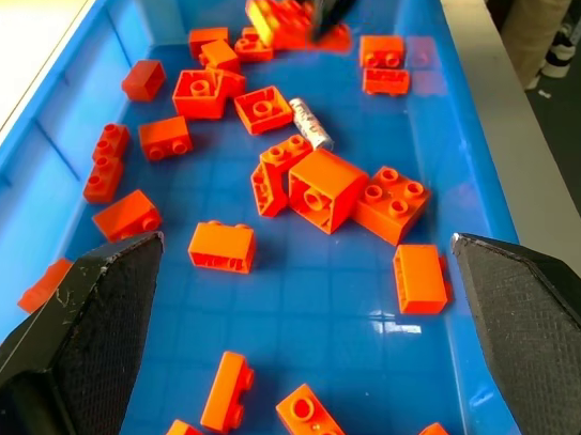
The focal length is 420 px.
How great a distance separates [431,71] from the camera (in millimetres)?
246

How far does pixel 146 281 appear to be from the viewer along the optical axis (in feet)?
0.281

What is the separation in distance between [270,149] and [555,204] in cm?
16.4

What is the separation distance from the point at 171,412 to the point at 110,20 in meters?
0.253

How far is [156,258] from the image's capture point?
94 mm

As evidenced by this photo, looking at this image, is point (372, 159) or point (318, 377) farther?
point (372, 159)

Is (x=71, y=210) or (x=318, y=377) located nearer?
(x=318, y=377)

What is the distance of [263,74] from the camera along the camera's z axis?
31.0cm

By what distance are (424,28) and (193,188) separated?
175 mm

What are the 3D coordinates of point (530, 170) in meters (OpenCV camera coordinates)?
(0.143, -0.028, 0.257)

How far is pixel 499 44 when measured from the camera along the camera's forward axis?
337 mm

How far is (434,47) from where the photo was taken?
244 millimetres

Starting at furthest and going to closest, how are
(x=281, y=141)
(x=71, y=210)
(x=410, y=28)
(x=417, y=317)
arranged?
1. (x=410, y=28)
2. (x=281, y=141)
3. (x=71, y=210)
4. (x=417, y=317)

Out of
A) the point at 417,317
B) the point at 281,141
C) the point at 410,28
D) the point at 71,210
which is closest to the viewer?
the point at 417,317

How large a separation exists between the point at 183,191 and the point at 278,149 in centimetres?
6.1

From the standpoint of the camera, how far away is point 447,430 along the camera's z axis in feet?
0.561

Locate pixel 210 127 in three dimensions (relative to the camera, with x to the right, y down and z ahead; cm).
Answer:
(-5.3, -5.9, 27.6)

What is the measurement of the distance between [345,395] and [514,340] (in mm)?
117

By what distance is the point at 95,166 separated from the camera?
242 mm

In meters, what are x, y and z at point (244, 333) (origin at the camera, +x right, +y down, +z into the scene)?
(-0.022, 0.055, 0.197)

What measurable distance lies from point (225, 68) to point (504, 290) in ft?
0.867

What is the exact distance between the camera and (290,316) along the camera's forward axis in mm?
201
